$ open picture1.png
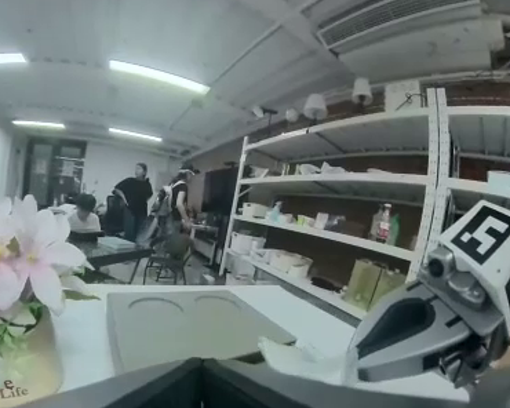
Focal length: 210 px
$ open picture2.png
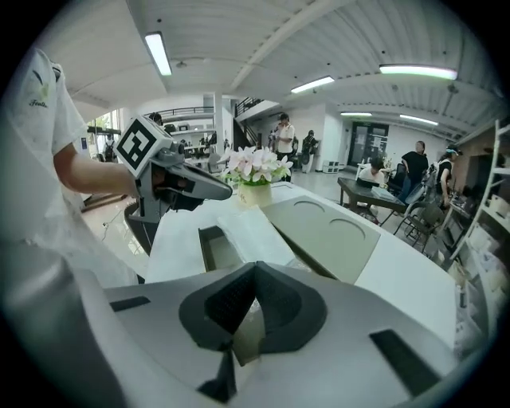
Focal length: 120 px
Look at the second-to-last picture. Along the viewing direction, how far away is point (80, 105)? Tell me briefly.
That's 11.0 feet.
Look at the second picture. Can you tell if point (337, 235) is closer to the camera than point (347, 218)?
yes
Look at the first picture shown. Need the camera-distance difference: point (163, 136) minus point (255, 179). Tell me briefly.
Point (163, 136) is farther by 8.0 feet.
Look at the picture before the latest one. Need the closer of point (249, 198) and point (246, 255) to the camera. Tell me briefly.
Point (246, 255) is in front.
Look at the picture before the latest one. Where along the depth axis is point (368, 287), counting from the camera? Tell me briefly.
It's 4.1 feet away.
